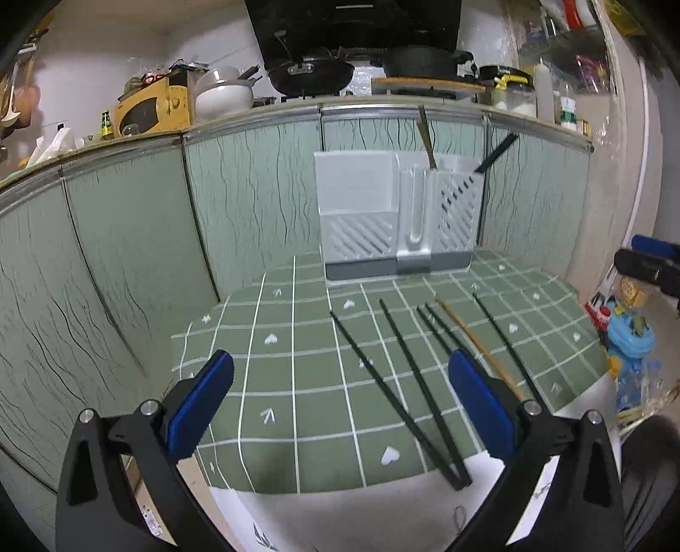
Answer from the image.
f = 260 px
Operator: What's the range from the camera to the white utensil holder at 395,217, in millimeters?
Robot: Around 334 millimeters
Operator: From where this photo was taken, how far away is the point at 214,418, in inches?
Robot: Around 7.8 inches
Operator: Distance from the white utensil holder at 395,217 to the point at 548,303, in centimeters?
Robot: Around 27.6 centimeters
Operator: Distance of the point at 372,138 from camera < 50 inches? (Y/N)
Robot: Y
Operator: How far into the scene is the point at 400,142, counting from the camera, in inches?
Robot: Around 23.7 inches
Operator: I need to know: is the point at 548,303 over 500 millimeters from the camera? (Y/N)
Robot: N
